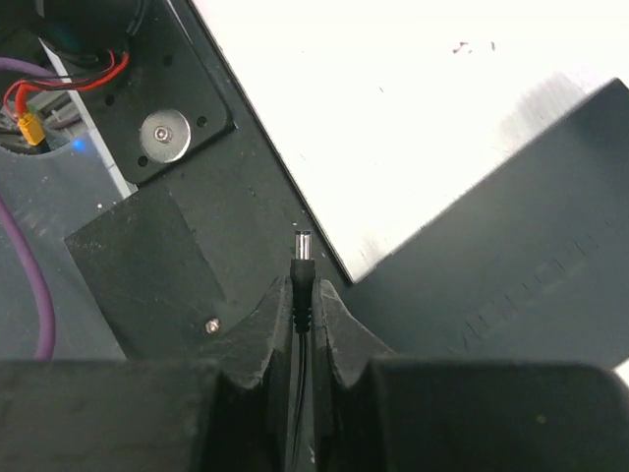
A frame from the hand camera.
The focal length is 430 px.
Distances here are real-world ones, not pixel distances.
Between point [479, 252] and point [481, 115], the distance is 7.3 centimeters.
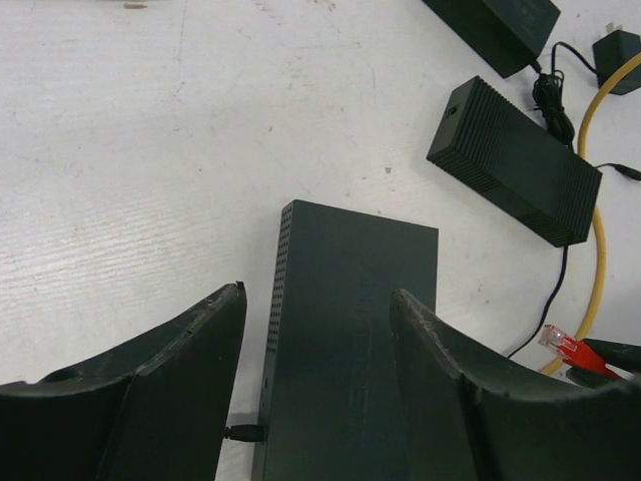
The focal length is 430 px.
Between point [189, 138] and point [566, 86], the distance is 33.5 centimeters.
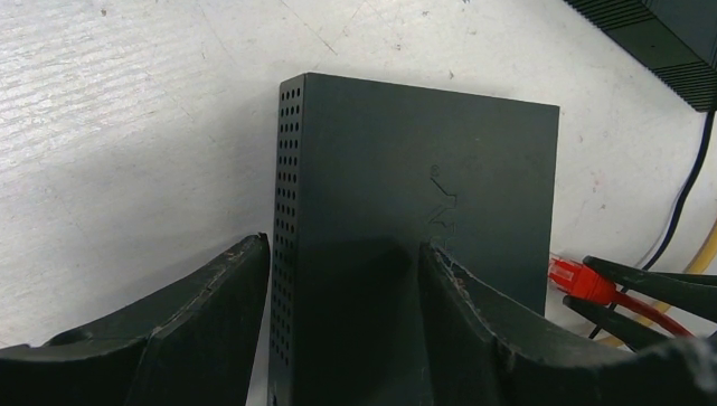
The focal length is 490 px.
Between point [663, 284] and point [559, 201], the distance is 5.5 centimeters.
